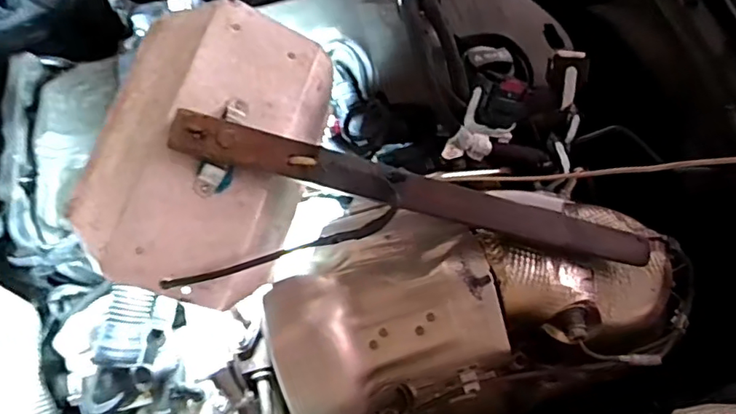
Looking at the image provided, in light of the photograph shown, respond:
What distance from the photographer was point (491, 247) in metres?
0.50

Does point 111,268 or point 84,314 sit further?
point 84,314

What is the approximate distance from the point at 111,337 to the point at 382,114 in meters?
0.29

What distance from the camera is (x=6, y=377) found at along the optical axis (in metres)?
0.48

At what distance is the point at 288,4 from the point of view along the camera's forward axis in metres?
0.59

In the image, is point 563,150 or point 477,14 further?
point 477,14

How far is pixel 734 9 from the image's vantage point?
59.9 centimetres

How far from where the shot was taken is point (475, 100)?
18.69 inches

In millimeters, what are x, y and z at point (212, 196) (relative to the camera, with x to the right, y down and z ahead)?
(-118, -8, 431)

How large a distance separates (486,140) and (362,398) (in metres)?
0.26

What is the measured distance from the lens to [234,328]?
496 millimetres

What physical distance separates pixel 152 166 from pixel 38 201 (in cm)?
22.3

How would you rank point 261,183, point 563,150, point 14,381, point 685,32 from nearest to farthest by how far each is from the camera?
point 261,183 < point 14,381 < point 563,150 < point 685,32

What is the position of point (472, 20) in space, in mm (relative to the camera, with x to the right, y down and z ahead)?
(118, -211, 617)

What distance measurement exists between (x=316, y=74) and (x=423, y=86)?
10.0 cm

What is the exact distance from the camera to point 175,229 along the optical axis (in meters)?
0.42

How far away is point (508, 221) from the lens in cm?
48.4

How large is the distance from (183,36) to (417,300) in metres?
0.29

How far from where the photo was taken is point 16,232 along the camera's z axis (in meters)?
0.54

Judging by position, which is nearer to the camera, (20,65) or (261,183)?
(261,183)

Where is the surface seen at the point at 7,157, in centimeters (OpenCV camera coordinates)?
(-35.0, -4.9, 56.5)

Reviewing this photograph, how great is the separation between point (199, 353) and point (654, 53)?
2.327ft

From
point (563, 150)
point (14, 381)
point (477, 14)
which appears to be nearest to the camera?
point (14, 381)
